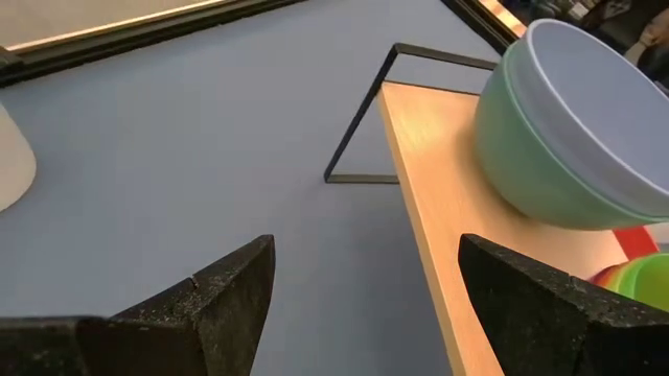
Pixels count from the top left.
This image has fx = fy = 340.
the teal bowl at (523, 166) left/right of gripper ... right
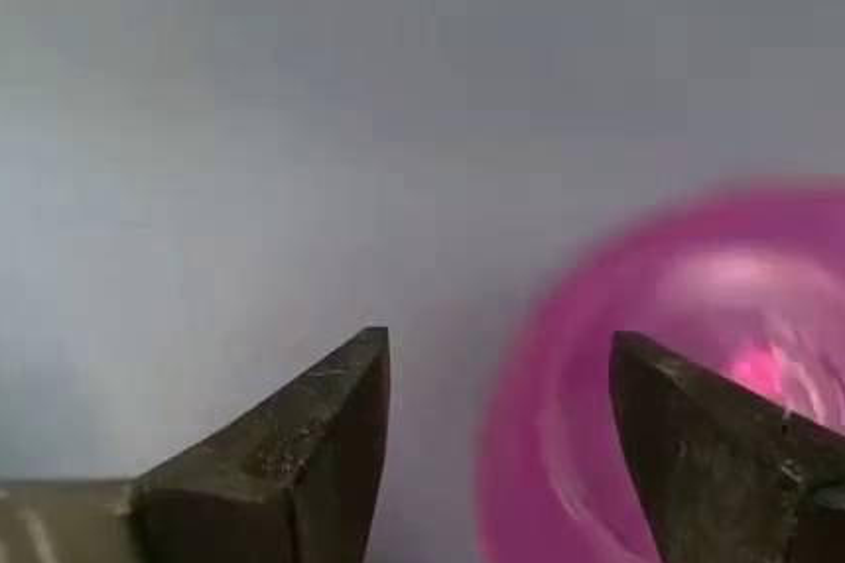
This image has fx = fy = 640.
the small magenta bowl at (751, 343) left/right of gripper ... right
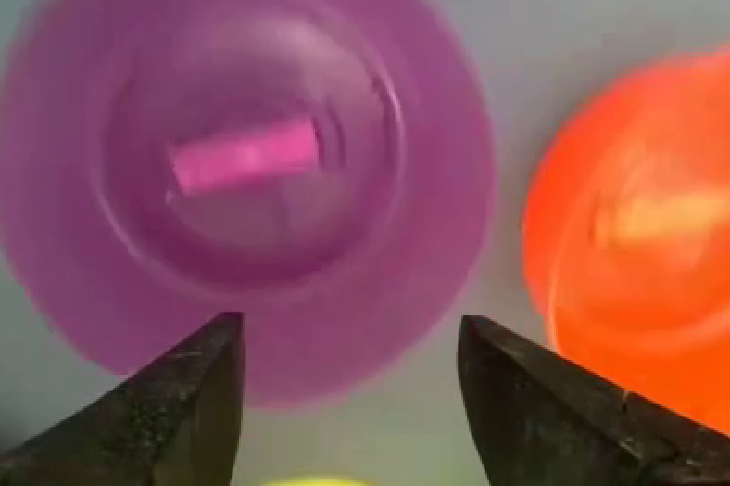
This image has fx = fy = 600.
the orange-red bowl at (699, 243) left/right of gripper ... right
